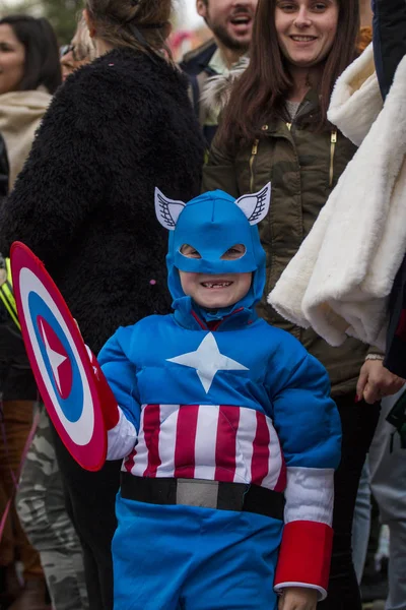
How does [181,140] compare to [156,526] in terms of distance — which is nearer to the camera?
[156,526]

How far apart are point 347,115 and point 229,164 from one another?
60.7 inches

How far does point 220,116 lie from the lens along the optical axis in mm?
5857

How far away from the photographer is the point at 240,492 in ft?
13.6

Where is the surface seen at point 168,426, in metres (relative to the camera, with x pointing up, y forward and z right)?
(-0.30, 4.23, -0.08)

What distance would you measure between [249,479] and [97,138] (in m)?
1.37

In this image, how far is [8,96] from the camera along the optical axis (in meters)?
7.12

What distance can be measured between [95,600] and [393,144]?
2325mm

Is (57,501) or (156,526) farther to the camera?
(57,501)

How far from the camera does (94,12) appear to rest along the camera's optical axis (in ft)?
18.2

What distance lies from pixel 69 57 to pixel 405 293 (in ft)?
14.0

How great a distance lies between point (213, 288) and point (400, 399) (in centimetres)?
78

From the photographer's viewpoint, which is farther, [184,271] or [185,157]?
[185,157]

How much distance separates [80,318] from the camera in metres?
5.12

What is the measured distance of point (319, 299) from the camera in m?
3.66

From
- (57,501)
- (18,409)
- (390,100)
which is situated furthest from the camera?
(18,409)

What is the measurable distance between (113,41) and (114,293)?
0.91m

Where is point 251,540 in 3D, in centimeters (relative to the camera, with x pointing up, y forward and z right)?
(-58, 416, 12)

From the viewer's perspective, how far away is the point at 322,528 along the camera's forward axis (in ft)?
14.0

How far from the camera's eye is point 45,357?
4.29 m

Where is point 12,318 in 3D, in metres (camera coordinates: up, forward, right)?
(-0.04, 5.58, -0.62)

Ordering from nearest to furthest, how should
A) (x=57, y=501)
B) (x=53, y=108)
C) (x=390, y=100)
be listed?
(x=390, y=100) < (x=53, y=108) < (x=57, y=501)

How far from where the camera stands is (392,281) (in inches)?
141
